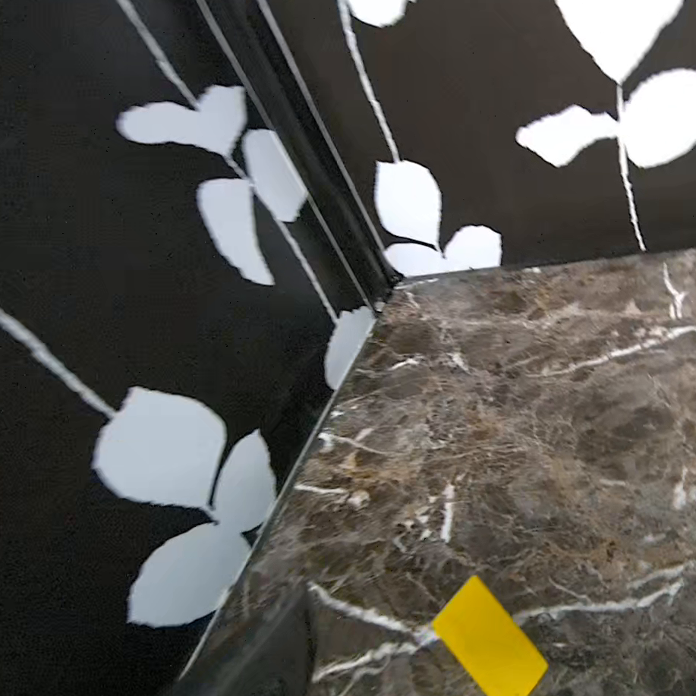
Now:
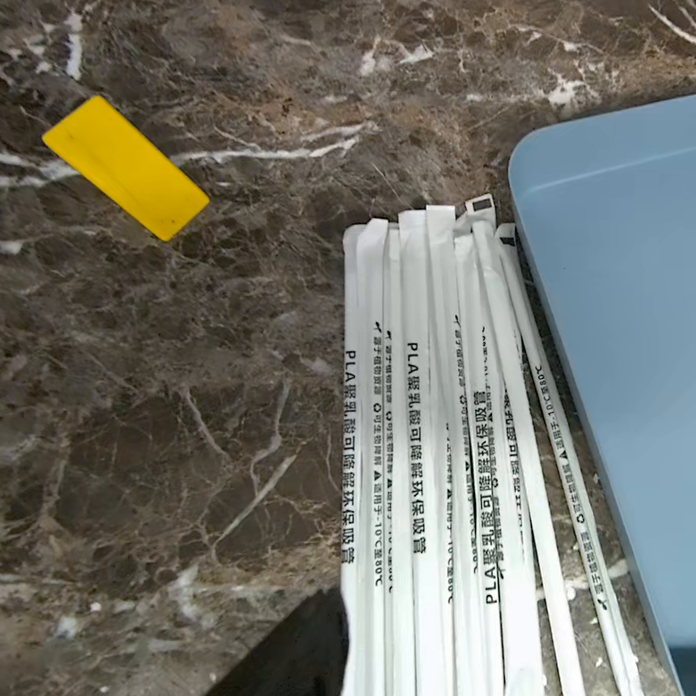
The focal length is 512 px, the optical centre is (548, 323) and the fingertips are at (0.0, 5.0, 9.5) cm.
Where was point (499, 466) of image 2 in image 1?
out of view
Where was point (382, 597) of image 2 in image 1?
out of view
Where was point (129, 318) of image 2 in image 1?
out of view
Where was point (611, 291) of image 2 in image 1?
out of view
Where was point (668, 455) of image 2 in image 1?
out of view
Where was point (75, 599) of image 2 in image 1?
out of view
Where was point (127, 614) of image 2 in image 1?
out of view
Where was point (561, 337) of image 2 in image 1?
out of view
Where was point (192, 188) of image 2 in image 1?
[533, 653]
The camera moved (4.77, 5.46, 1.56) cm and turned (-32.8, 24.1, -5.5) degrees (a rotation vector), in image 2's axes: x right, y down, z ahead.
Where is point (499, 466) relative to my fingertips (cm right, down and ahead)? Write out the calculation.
Match in image 1: out of view, so can't triangulate
Estimated depth ≈ 24.6 cm
Right of the camera ≈ -2.4 cm
Down from the camera ≈ 6.4 cm
Offset = (right, down, depth) − fingertips = (-2.4, 6.4, 24.6) − (0.0, 5.0, 9.5) = (-2.4, 1.4, 15.1) cm
If I closed now, would that point be between the fingertips? no
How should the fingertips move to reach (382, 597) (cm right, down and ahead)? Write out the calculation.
Match in image 1: out of view, so can't triangulate
Estimated depth ≈ 22.5 cm
Right of the camera ≈ -7.3 cm
Down from the camera ≈ 11.3 cm
Offset = (right, down, depth) − fingertips = (-7.3, 11.3, 22.5) − (0.0, 5.0, 9.5) = (-7.3, 6.3, 13.0) cm
If I closed now, would that point be between the fingertips? no
